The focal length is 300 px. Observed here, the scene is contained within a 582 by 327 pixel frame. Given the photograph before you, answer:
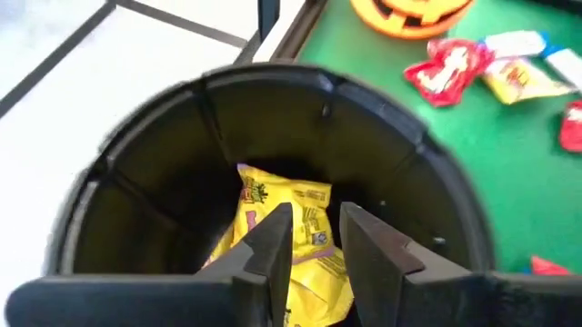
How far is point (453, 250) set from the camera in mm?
135

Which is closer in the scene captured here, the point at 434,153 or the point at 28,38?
the point at 434,153

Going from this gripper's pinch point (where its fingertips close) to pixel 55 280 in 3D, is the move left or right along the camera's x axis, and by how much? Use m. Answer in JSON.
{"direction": "left", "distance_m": 0.038}

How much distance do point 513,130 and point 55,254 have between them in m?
0.389

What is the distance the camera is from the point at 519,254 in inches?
10.00

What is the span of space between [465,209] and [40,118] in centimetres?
164.7

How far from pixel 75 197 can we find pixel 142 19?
178.5 cm

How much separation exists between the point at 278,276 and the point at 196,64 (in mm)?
1535

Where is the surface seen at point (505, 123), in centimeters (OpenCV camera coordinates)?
(22.9, -4.7, 31.5)

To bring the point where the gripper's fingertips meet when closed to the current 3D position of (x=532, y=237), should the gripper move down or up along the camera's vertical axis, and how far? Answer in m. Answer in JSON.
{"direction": "down", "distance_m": 0.045}

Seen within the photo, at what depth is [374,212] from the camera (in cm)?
21.3

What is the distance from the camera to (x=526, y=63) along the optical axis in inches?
13.13

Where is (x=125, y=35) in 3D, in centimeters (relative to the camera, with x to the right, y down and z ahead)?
(-85.7, -67.0, 149.6)

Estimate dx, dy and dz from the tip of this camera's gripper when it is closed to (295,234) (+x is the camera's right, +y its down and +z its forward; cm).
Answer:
(-0.9, 3.1, 10.5)

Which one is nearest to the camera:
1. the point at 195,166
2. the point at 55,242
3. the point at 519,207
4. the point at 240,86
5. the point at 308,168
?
the point at 55,242

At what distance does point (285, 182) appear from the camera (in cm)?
23.1

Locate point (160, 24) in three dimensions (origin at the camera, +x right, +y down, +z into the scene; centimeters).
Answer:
(-70.0, -75.2, 154.3)

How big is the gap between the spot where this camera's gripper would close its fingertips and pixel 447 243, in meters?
0.072

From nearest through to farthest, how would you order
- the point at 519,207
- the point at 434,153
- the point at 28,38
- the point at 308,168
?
the point at 434,153, the point at 308,168, the point at 519,207, the point at 28,38

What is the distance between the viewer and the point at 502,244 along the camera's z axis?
0.257 meters

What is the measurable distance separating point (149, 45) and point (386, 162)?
162.8 centimetres

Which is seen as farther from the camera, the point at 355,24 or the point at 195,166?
the point at 355,24

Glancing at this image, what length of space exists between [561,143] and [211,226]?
0.359 m

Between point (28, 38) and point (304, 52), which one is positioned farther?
point (28, 38)

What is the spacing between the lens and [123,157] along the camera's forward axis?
14.2 centimetres

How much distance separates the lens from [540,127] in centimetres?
31.5

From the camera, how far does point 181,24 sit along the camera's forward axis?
1.550 meters
